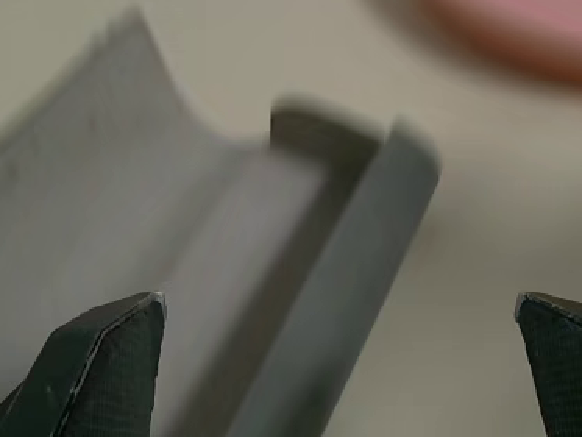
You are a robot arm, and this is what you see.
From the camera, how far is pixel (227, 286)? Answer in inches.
7.2in
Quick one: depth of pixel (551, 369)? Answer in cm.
9.2cm
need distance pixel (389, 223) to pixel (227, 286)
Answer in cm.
5.1cm
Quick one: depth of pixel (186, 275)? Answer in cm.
18.5cm
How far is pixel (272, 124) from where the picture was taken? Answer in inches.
8.6in
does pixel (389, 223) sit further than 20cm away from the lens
nope
